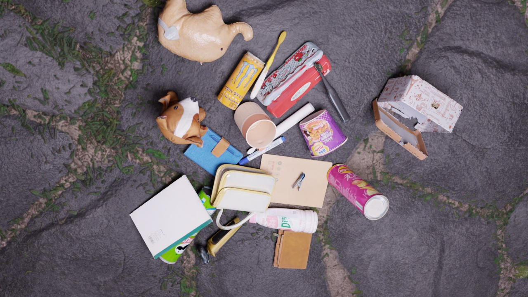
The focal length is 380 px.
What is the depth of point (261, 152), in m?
1.05
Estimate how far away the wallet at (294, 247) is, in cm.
115.6
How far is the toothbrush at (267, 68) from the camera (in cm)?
97.6
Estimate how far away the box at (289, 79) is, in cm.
98.5
